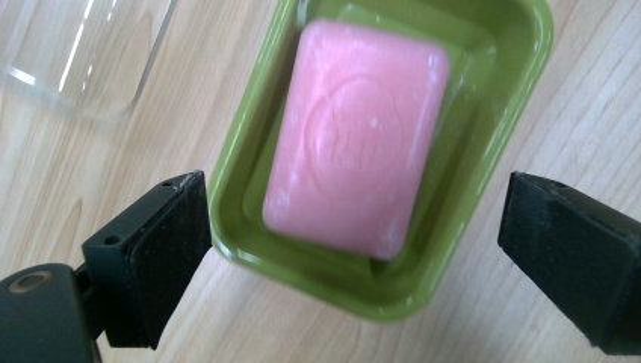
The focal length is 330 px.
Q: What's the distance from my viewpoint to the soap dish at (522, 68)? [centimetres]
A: It's about 11.0 centimetres away.
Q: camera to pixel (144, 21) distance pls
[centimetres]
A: Roughly 15.2 centimetres.
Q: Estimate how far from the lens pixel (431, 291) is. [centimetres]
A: 11.8 centimetres.
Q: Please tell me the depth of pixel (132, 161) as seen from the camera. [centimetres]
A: Maybe 16.1 centimetres.
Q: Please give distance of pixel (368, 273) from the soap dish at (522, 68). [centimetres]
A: Close to 9.3 centimetres.
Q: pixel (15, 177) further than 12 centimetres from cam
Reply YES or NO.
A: YES.
